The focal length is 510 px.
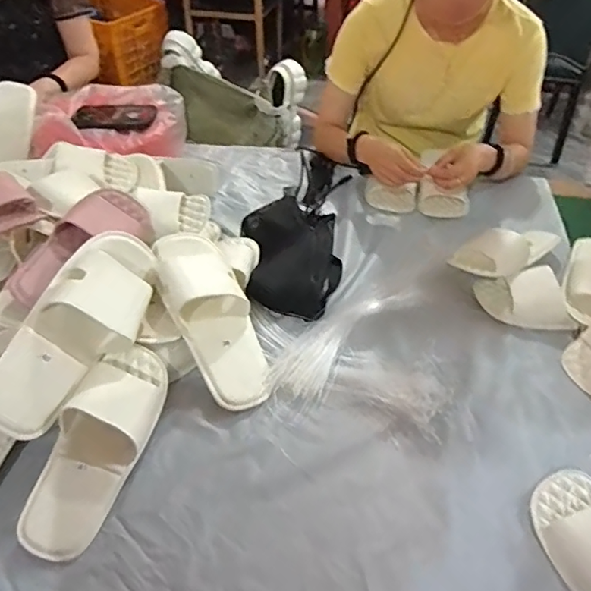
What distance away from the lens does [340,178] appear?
1.037 meters

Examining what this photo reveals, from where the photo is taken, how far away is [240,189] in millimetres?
1034

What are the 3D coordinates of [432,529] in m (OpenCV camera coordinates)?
(0.150, 0.255, 0.579)

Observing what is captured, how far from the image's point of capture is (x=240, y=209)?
0.989m

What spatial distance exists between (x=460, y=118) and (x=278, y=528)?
0.905 metres

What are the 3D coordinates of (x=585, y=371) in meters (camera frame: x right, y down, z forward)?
(0.397, 0.103, 0.712)

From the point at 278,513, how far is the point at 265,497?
0.083 feet

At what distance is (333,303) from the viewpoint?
81.2 cm

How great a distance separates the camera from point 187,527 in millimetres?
596

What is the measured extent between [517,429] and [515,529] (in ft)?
0.414

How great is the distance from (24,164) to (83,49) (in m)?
0.712

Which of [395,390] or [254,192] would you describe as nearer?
[395,390]

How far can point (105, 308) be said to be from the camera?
65.7cm

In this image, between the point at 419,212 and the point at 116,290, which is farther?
the point at 419,212

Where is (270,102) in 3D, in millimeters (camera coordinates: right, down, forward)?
(-67, -522, 1348)

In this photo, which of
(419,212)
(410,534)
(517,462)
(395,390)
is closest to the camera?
(410,534)

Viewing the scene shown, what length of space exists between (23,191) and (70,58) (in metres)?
0.876

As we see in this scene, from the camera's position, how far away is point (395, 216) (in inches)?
38.07

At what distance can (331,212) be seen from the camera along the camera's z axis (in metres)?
0.972

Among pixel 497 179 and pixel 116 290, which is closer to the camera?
pixel 116 290

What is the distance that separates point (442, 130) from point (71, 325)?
0.873 meters

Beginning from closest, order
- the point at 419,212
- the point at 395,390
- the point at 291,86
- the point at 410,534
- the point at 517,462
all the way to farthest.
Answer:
the point at 410,534 < the point at 517,462 < the point at 395,390 < the point at 419,212 < the point at 291,86

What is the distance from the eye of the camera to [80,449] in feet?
2.025
